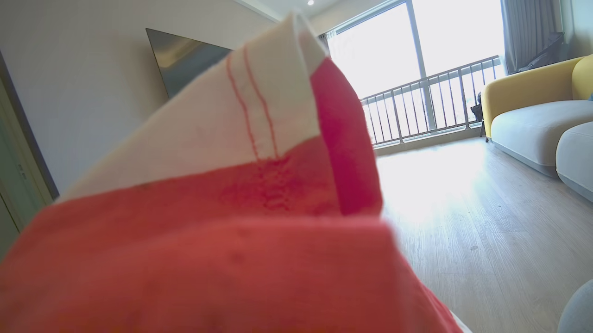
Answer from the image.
Between the point at (400, 234) and the dark screen near (185, 60), how far is it? Write numbers in words.
One hundred ninety-one centimetres.
The point at (392, 181) or the dark screen near (185, 60): which one is nearer the camera?
The dark screen near (185, 60).
How far are the point at (489, 149) and the point at (419, 83) from each other? Write numbers in words.
One hundred thirty-nine centimetres.
